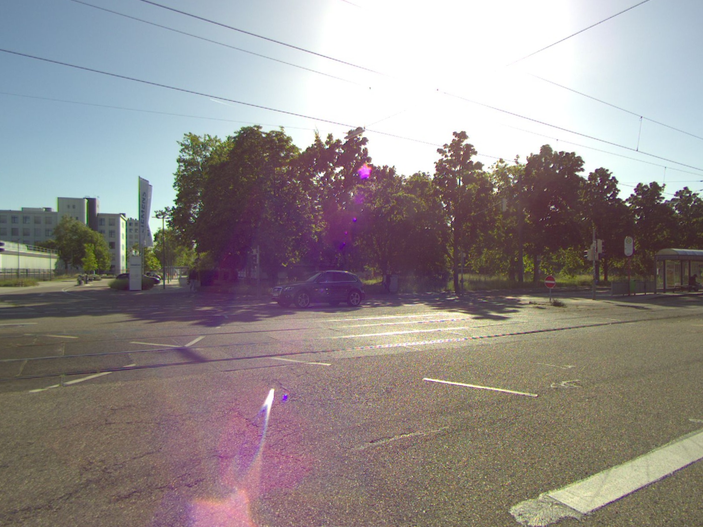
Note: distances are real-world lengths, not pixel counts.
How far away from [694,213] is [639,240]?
14011 mm

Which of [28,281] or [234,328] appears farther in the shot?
[28,281]

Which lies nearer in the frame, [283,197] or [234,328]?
[234,328]

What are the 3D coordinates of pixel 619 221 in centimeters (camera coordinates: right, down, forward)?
(3005, -451, 5041)

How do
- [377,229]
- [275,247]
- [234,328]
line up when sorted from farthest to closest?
[377,229], [275,247], [234,328]

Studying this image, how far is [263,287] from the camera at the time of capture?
30369mm

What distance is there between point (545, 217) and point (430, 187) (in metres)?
13.5

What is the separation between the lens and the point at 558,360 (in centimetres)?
749

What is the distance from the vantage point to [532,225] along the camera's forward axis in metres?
46.1

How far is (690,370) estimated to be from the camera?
6.94 meters

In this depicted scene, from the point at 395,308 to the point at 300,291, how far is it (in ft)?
15.7

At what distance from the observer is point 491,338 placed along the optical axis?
9712 mm

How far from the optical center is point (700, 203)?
6620 centimetres

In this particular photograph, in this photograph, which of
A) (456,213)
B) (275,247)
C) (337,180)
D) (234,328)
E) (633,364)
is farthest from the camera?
(456,213)

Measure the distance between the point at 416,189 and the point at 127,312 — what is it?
110 ft

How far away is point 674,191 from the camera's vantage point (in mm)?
66626

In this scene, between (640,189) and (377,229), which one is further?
(640,189)

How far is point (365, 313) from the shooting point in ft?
47.1

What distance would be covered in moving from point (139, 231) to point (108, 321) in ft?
104

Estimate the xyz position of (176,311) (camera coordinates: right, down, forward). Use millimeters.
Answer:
(-5947, 1563, 14433)

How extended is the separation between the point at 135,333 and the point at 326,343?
13.6 feet

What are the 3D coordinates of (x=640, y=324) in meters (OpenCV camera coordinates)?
(7.82, 1.61, 12.20)

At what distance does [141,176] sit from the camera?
39985mm
